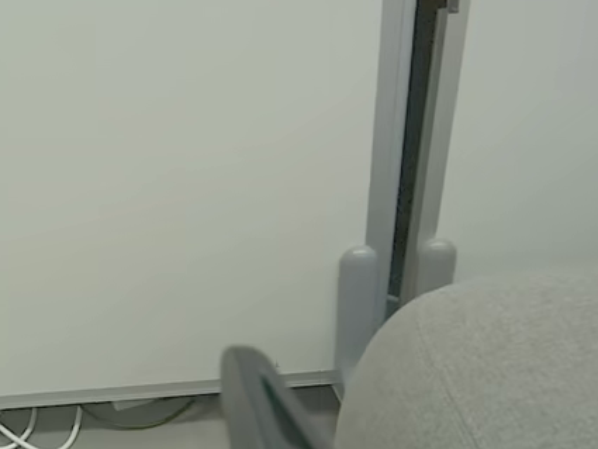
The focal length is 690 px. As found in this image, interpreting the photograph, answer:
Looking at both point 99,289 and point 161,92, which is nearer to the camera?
point 161,92

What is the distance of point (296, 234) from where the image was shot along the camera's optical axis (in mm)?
767

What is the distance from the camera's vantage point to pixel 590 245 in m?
0.842

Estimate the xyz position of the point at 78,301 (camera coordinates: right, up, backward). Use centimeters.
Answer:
(-24.3, -8.3, -74.3)

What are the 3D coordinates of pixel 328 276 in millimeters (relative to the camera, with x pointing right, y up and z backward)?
(29, -58, -796)

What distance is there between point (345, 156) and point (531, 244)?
0.764 feet

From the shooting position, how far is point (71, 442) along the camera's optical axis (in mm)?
811

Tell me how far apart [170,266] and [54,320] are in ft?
0.491

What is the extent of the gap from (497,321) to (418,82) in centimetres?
33.8

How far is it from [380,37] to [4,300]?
0.462 meters

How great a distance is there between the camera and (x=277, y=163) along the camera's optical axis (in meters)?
0.729

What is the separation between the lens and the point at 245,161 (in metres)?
0.721

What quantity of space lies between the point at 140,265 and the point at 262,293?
5.57 inches

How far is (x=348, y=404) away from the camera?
53.3 cm

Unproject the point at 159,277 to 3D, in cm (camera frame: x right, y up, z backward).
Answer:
(-15.0, -5.7, -75.3)

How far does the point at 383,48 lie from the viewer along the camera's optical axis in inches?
27.80

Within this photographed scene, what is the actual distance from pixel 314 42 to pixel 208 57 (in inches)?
3.78

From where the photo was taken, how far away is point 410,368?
0.454 m

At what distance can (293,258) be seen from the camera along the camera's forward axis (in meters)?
0.778
